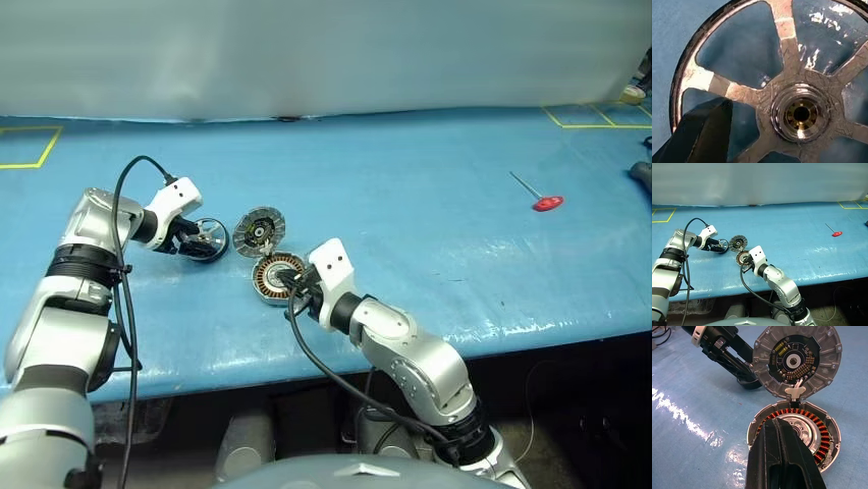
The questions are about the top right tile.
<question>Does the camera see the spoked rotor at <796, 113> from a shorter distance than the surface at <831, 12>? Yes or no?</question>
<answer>yes</answer>
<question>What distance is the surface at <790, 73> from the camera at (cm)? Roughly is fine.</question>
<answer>10 centimetres from the camera.</answer>
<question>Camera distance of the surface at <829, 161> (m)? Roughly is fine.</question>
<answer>Somewhere near 0.11 metres.</answer>
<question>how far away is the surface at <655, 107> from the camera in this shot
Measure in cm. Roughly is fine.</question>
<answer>Somewhere near 13 centimetres.</answer>
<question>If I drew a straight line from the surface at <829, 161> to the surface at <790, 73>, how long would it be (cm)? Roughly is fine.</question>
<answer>Looks like 4 centimetres.</answer>
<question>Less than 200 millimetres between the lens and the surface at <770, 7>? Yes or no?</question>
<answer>yes</answer>
